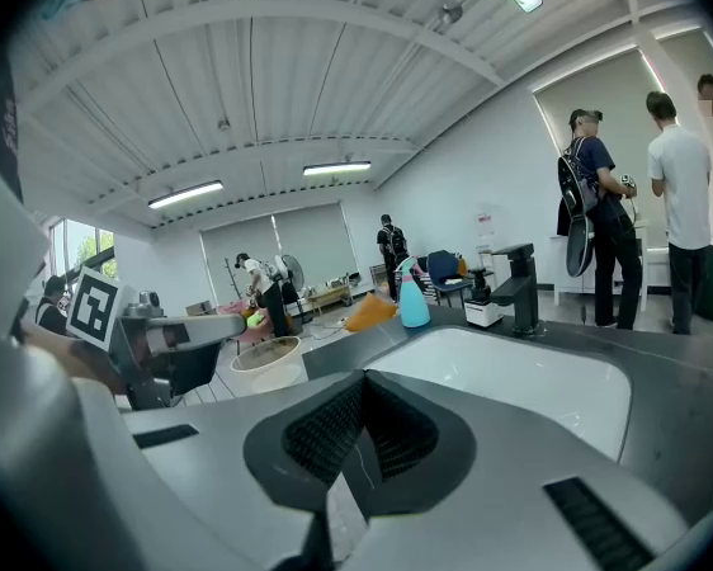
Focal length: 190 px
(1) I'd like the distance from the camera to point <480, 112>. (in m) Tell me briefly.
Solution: From the lens, point <480, 112> is about 1.88 m away.
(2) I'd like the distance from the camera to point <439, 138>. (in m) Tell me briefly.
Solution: From the lens, point <439, 138> is about 2.71 m away.
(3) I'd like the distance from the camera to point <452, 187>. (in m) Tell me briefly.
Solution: From the lens, point <452, 187> is about 2.88 m away.
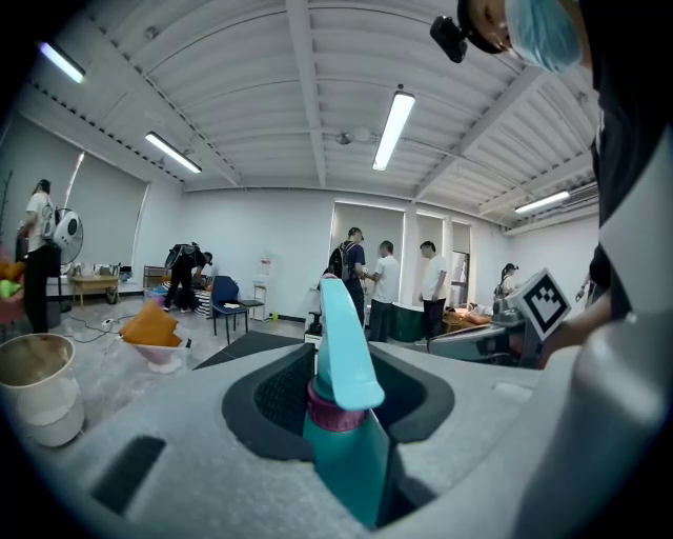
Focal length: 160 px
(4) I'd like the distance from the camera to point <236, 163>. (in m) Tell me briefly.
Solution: From the lens, point <236, 163> is about 2.52 m away.
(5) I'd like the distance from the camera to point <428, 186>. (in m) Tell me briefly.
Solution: From the lens, point <428, 186> is about 2.52 m away.
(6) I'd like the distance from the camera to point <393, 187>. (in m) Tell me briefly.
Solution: From the lens, point <393, 187> is about 3.05 m away.
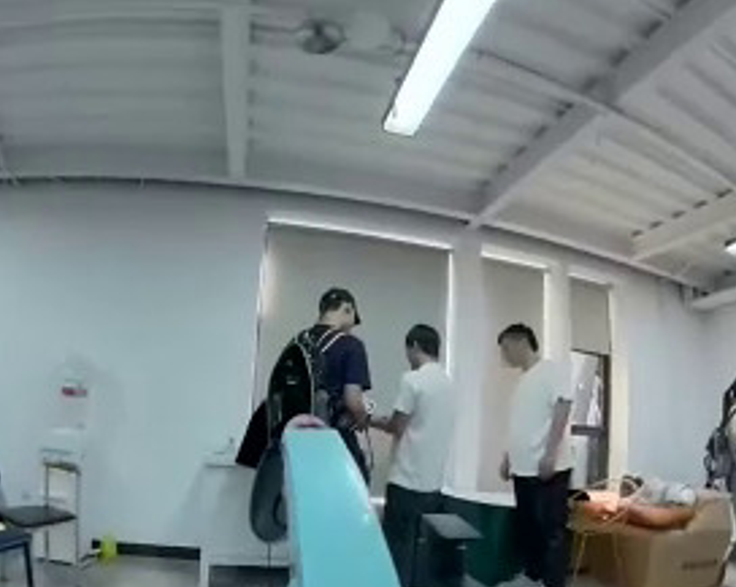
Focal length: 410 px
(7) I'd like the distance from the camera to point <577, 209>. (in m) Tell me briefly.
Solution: From the lens, point <577, 209> is about 3.59 m away.
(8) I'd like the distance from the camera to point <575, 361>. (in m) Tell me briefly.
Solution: From the lens, point <575, 361> is about 3.96 m away.
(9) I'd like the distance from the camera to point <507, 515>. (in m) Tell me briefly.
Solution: From the lens, point <507, 515> is about 2.36 m away.
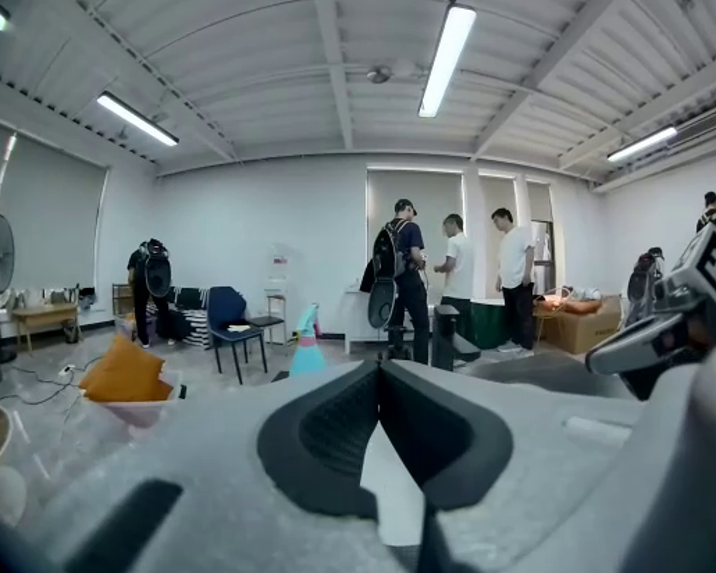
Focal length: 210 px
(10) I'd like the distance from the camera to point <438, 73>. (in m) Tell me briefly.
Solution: From the lens, point <438, 73> is about 1.11 m away.
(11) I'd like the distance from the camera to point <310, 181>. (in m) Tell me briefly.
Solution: From the lens, point <310, 181> is about 2.96 m away.
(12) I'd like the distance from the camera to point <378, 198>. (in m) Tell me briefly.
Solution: From the lens, point <378, 198> is about 3.01 m away.
